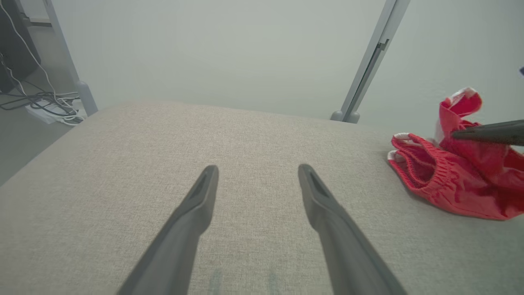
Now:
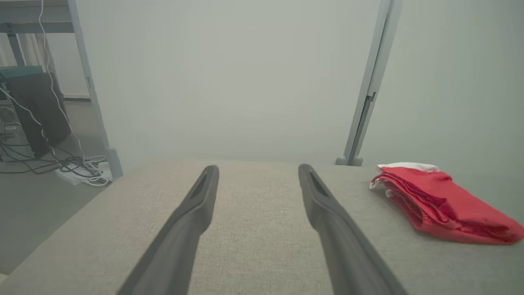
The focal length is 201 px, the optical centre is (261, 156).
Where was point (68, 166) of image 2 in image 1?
[38, 103]
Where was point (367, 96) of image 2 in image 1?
[379, 44]
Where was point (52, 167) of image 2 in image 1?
[21, 103]
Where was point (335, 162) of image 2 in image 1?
[331, 117]
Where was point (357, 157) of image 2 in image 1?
[354, 113]
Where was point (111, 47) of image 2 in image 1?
out of view
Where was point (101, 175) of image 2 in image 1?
[77, 114]
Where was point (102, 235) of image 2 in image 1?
[57, 188]
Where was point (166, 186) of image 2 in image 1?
[136, 133]
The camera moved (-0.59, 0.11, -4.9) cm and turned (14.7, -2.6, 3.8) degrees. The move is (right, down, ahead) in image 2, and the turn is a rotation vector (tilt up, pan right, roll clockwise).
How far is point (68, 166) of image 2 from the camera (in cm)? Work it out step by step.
Same point in image 1: (38, 103)
Lens distortion: too large to triangulate
Estimated depth ≈ 107.6 cm
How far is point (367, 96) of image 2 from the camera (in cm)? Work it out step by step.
Same point in image 1: (379, 44)
Lens distortion: small
Corrected for the turn = (379, 44) rotated by (-14.7, 2.6, -3.8) degrees = (373, 95)
Shift in x = 373 − 367 = 6 px, too small to triangulate
Estimated depth ≈ 73.6 cm
